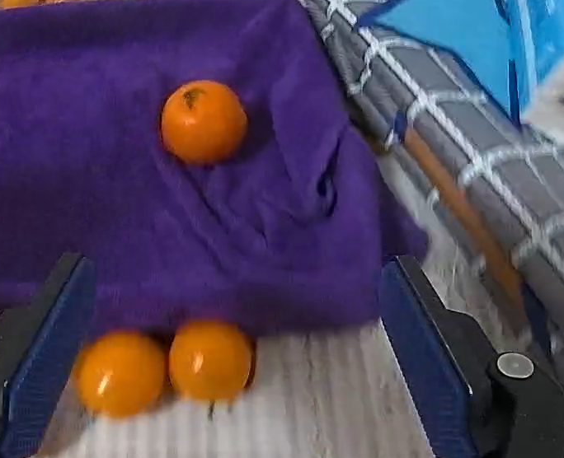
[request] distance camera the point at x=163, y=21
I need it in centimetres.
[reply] 29.8
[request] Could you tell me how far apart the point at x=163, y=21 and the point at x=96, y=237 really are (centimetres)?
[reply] 15.5
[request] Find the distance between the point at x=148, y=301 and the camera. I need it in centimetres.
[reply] 18.3
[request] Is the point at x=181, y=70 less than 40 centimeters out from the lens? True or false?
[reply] True
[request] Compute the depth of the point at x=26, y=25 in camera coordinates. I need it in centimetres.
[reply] 28.4
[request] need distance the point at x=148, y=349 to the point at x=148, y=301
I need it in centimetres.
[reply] 1.9
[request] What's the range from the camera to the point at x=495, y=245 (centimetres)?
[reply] 21.5
